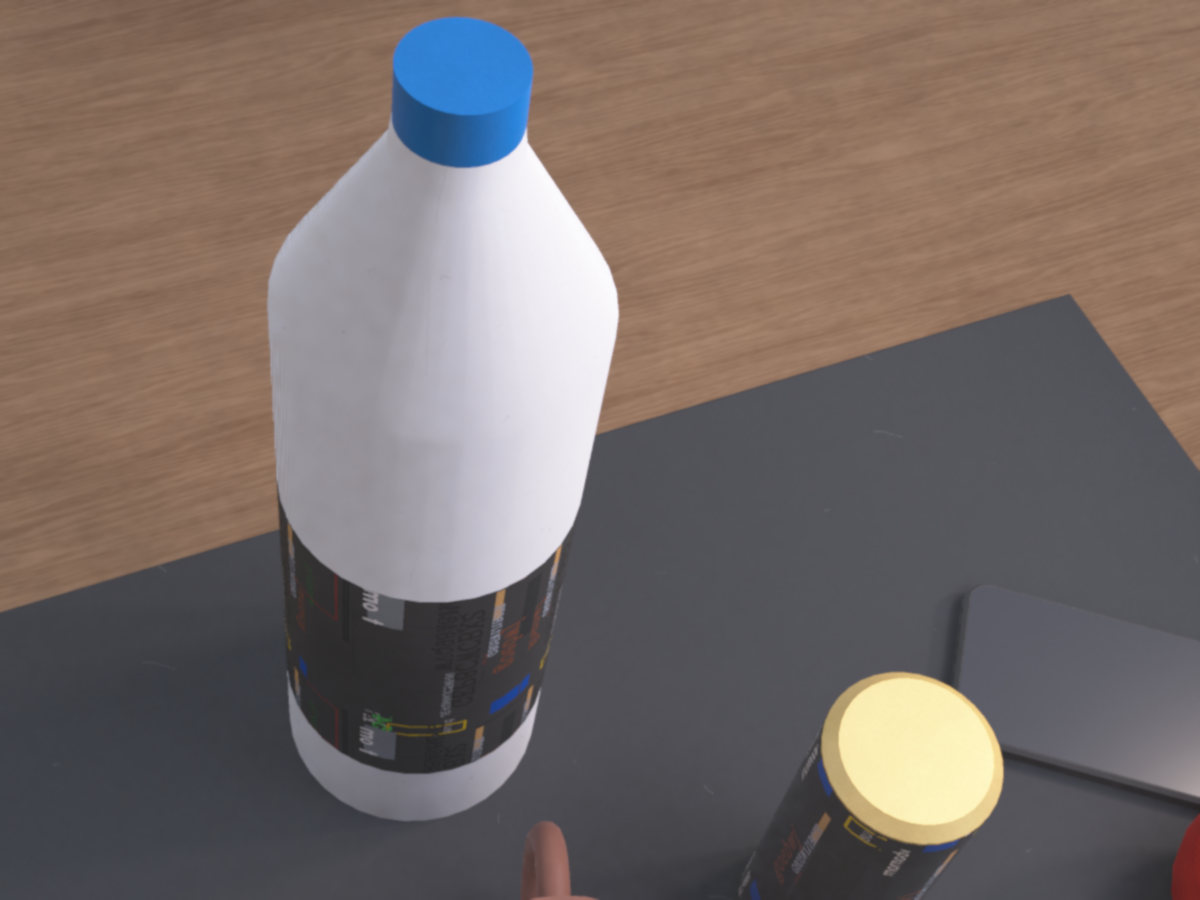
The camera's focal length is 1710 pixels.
Prompt: distance camera the can @ column 880, row 796
In centimeters, please. Number only.
Response: 47.6

Prompt: Estimate how far the can @ column 880, row 796 lies from the spot at pixel column 558, row 635 in the physical scene. In centimeters, please. Number only.
Response: 19.5

Prompt: The spot at pixel column 503, row 628 and the spot at pixel column 403, row 808: how much farther off is the second one, in centimeters? Number only.
Response: 9.0

Prompt: I'd like the distance from the camera to the spot at pixel column 411, row 22. In centimeters, please. Number only.
Response: 213.4

Prompt: Which is further off, the spot at pixel column 460, row 787 or the bottle @ column 432, row 433?
Response: spot at pixel column 460, row 787

Prompt: what is distance of the spot at pixel column 832, row 119 to the camera
In centimeters, please. Number only.
Response: 213.0

